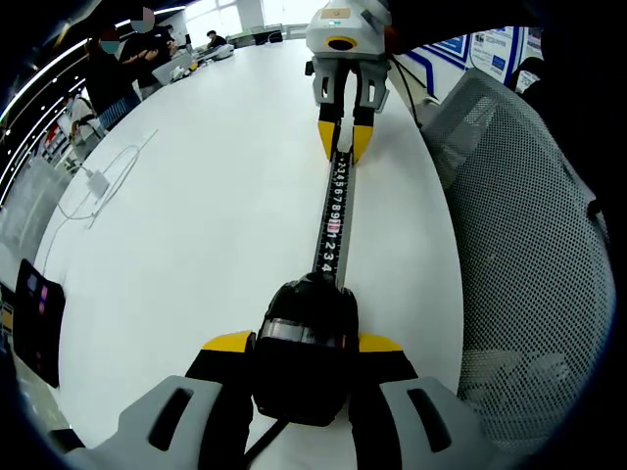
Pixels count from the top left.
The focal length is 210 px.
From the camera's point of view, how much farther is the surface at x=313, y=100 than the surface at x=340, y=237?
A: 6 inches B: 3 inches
A
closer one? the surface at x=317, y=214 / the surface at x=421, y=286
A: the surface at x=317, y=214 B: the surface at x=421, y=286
B
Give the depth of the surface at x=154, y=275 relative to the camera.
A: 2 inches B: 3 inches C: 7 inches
C
